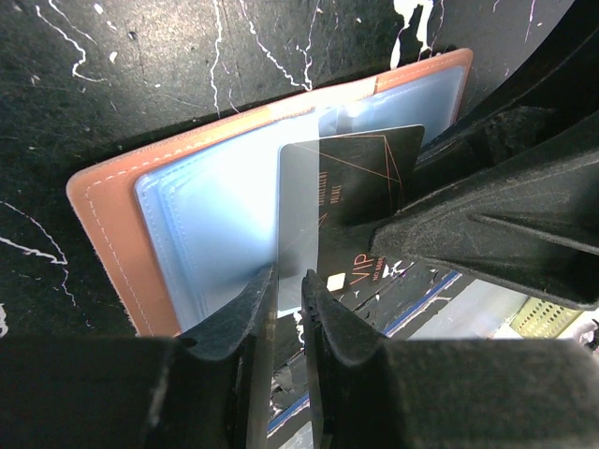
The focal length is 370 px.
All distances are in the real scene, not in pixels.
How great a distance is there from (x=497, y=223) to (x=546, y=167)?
0.076ft

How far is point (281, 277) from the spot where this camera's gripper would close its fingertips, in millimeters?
4

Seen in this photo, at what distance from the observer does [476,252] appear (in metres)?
0.134

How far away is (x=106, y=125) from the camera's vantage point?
87mm

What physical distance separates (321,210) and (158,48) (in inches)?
2.99

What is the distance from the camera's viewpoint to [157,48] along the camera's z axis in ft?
0.275

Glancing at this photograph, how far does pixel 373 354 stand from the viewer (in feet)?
0.119

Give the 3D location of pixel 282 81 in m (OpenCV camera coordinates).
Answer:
(-0.003, -0.043, 0.110)

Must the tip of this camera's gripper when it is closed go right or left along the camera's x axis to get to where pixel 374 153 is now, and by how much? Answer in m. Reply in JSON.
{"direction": "right", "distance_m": 0.031}

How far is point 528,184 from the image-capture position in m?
0.116

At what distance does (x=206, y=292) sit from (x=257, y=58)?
77 mm

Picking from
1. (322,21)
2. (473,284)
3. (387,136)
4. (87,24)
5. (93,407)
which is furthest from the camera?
(473,284)

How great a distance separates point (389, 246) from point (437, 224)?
18mm

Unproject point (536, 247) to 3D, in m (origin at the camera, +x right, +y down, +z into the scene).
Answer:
(0.089, 0.007, 0.132)

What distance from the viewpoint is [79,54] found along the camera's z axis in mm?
76

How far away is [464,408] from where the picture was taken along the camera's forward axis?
30 mm

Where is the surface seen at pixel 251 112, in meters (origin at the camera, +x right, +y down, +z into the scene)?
(-0.012, -0.033, 0.107)

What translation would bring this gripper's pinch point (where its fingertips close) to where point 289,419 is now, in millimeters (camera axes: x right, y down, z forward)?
(-1, 127, 128)

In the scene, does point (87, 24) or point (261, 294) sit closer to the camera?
point (87, 24)

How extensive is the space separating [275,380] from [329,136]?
16.8cm

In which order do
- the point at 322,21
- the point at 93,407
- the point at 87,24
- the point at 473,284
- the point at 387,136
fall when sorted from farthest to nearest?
the point at 473,284 > the point at 387,136 > the point at 322,21 > the point at 87,24 > the point at 93,407

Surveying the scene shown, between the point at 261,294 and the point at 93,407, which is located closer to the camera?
the point at 93,407

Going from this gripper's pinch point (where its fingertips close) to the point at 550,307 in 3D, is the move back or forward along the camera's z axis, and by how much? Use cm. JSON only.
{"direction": "forward", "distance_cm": 58.7}

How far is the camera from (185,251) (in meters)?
0.112

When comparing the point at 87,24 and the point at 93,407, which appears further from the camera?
the point at 87,24

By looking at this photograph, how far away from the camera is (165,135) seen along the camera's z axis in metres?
0.097

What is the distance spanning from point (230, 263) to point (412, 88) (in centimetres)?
9.4
